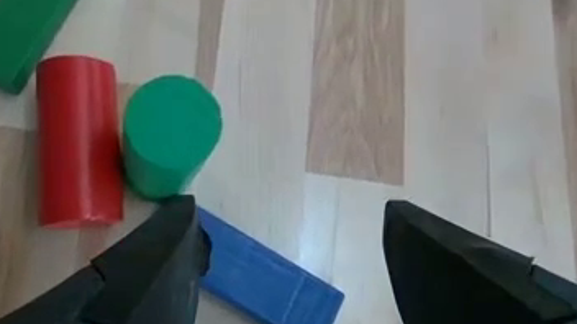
- What is the depth value of the surface at (336, 59) (mm)? Leave out the unit.
= 247
- What's the straight distance from the surface at (290, 247) over to the surface at (336, 59) (mm)? Leave out the unit.
= 89
- Which would the camera see as farther away: the surface at (4, 22) or the surface at (490, 262)?
= surface at (4, 22)
